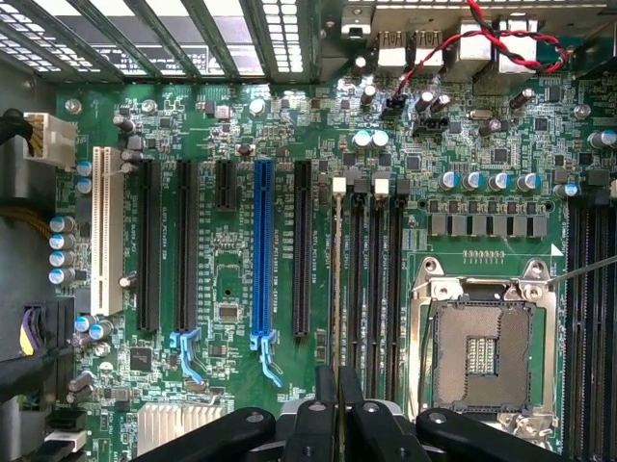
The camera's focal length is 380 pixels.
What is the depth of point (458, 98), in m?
0.20
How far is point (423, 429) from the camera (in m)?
0.10
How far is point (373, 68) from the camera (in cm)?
19.6
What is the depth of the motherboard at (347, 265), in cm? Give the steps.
True span ≈ 28.1 cm
Edges: (52, 272), (588, 260)
Span in the image = √((588 − 52)² + (272 − 260)²) = 536 px
Depth = focal length × true span ÷ span in the image = 380 × 28.1 ÷ 536 = 19.9 cm
